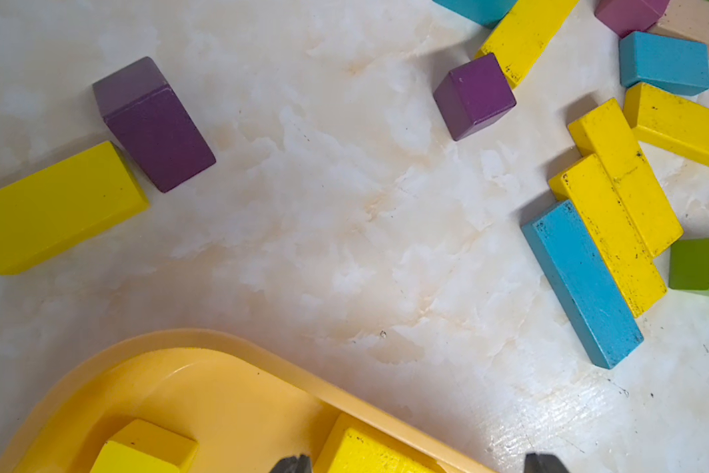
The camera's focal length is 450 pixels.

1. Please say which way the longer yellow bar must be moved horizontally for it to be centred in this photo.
Left.
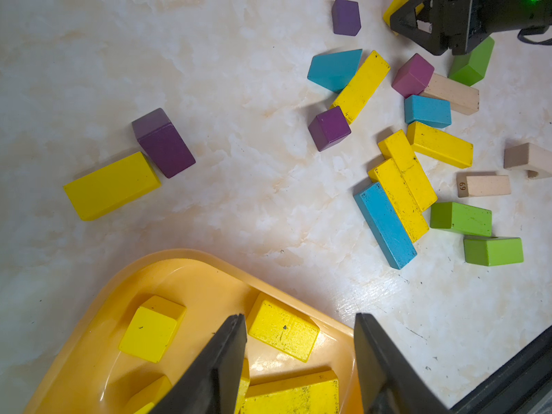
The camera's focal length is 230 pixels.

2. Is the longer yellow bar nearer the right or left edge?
Right.
